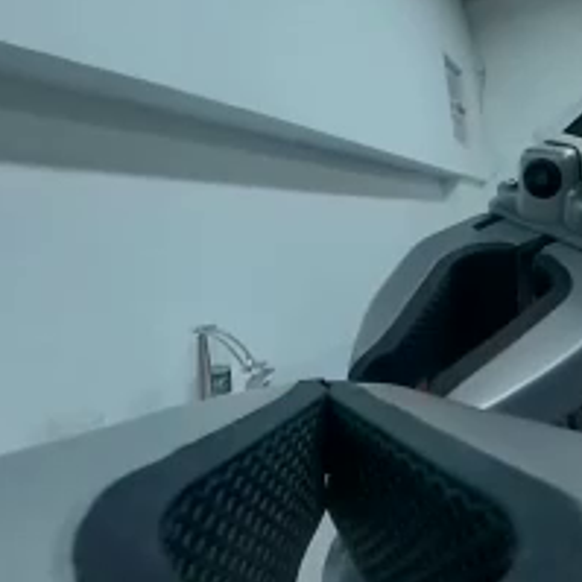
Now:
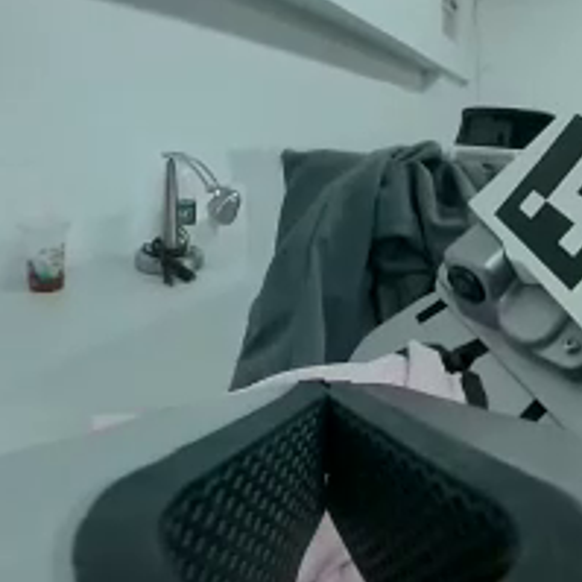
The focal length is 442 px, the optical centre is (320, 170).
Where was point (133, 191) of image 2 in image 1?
[164, 366]
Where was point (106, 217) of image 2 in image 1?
[139, 394]
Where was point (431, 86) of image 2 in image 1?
[451, 193]
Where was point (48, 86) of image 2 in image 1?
[66, 272]
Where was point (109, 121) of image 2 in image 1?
[132, 299]
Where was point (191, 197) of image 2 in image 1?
[226, 368]
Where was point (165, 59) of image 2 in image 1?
[184, 226]
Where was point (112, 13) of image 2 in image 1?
[126, 187]
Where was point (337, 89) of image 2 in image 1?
[360, 219]
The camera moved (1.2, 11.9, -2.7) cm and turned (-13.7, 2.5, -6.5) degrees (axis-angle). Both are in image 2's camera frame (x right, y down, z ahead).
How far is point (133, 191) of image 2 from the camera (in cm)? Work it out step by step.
In image 1: (164, 366)
Lens distortion: too large to triangulate
Estimated depth ≈ 98.2 cm
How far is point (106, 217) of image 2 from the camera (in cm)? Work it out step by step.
In image 1: (139, 394)
Lens distortion: too large to triangulate
Estimated depth ≈ 92.3 cm
